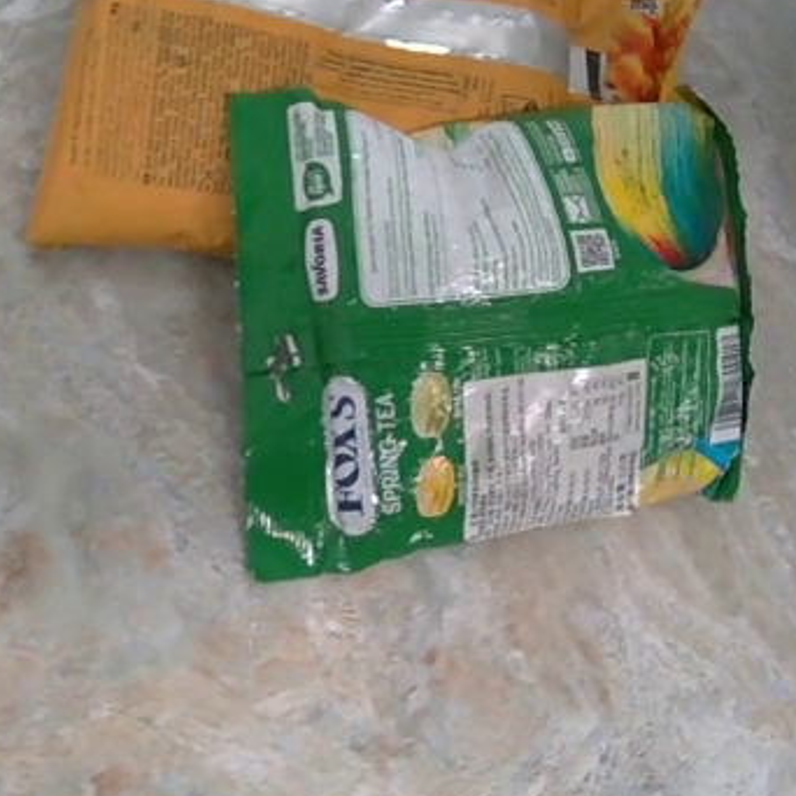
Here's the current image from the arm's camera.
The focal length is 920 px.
To bring the green packet at pixel (485,338) horizontally closer to the yellow packet at pixel (310,24), is moving it rightward in the image the wrong way? -> yes
Imagine showing someone this image flipped left-to-right; which object would they see farther left, the yellow packet at pixel (310,24) or the green packet at pixel (485,338)? -> the green packet
